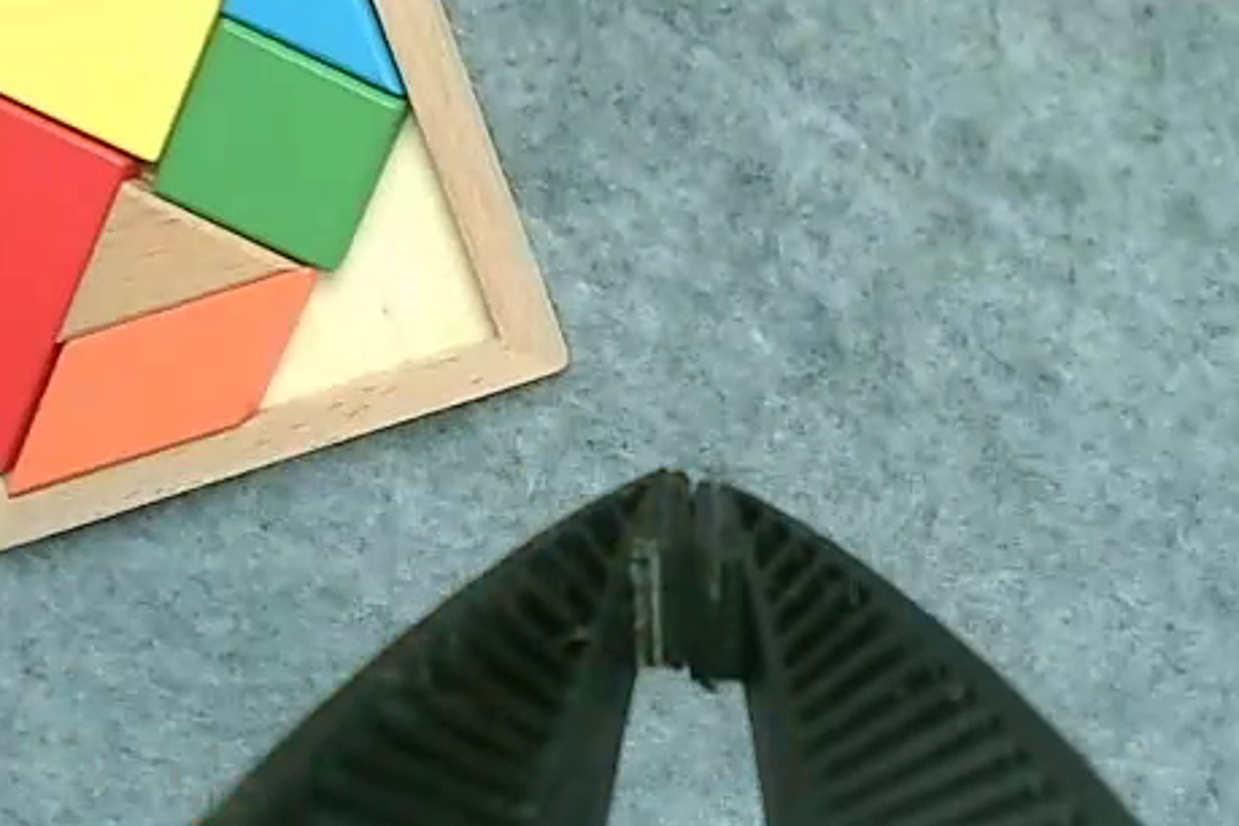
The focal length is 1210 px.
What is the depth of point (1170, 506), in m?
0.252
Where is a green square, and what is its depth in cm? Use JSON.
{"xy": [276, 149], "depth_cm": 22.3}
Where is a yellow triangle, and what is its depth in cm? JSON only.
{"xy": [74, 1], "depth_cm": 21.5}
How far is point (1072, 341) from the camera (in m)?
0.244
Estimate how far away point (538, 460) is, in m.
0.246
